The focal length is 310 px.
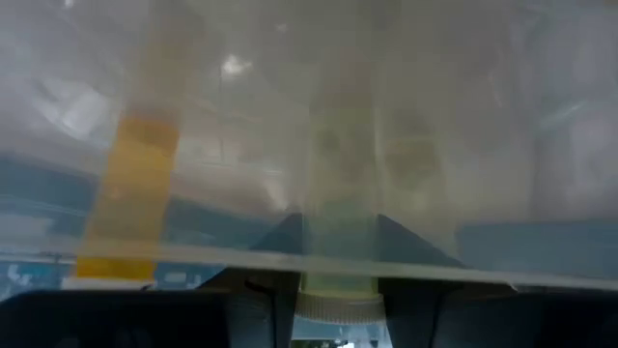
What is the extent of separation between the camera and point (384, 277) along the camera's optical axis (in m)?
0.088

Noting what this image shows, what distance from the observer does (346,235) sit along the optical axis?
0.097 metres

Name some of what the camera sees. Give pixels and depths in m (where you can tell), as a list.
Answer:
- tub wall [291, 115]
- small pale medicine bottle [337, 242]: 0.096 m
- amber bottle [130, 194]

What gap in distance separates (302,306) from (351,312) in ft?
0.046

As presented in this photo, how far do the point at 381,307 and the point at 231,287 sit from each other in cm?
5.0

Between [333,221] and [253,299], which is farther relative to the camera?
[333,221]

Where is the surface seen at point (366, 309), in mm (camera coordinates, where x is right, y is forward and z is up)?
(16, 90, -38)

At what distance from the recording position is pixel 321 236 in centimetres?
9.7

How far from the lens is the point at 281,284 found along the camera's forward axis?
0.068 metres

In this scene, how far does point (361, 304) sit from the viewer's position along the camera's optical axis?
90 mm

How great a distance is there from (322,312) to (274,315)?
31mm

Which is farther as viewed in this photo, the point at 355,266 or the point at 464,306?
the point at 355,266

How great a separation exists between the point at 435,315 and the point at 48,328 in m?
0.061

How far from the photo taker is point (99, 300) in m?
0.035

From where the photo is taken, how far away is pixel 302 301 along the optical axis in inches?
3.61

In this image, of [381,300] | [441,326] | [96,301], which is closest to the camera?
[96,301]

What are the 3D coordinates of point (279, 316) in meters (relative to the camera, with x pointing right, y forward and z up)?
(-0.007, 0.067, -0.030)

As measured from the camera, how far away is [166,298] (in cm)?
3.6
